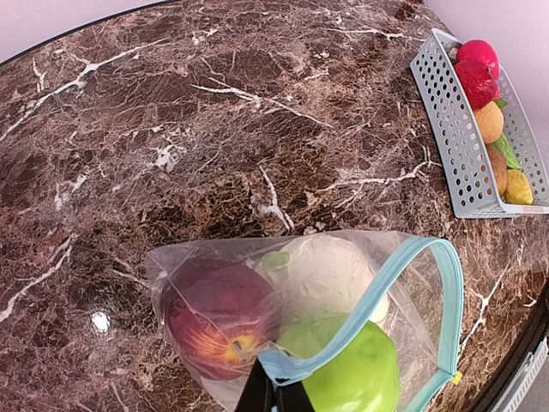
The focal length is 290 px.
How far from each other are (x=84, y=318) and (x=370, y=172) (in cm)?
33.6

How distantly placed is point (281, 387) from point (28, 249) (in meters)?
0.274

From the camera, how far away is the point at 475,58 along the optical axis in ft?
1.063

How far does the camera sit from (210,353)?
0.487ft

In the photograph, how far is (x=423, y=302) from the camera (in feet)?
0.961

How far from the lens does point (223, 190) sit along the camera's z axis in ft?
0.918

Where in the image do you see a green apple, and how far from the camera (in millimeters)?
(357, 378), 111 millimeters

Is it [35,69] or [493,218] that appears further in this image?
[493,218]

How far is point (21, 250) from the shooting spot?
0.213 m

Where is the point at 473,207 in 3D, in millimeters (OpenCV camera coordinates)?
(261, 0, 308)

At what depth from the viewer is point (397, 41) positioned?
0.435m

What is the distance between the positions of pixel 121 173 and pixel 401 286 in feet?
1.020

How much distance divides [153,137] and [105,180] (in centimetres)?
6.4

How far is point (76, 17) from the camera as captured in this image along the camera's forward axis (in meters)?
0.296

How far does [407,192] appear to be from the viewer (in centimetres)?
33.4

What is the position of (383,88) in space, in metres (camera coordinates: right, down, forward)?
(0.169, -0.171, 0.380)

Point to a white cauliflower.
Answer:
(322, 274)

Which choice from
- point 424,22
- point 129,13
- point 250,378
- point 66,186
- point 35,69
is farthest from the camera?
point 424,22

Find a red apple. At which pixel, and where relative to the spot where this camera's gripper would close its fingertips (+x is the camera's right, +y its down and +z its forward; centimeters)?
[214,322], offset (-3.0, 0.8, 5.6)

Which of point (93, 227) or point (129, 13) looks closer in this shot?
point (93, 227)
